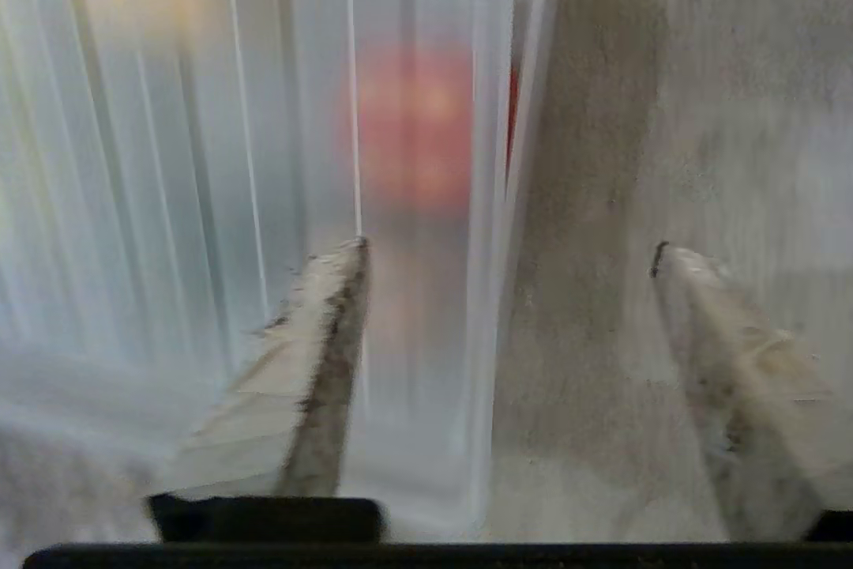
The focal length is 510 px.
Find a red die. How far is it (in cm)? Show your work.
Location: (415, 119)
Edges: (411, 209), (415, 49)
Apparent size = √((415 − 411)² + (209 − 49)²) = 160 px
Real size ≈ 6.4 cm
Depth = focal length × real size ÷ apparent size = 510 × 6.4 ÷ 160 = 20.4 cm
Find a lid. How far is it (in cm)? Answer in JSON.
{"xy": [199, 197], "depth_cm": 25.3}
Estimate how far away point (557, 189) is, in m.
0.200
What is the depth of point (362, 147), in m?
0.220
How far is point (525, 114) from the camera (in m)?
0.195
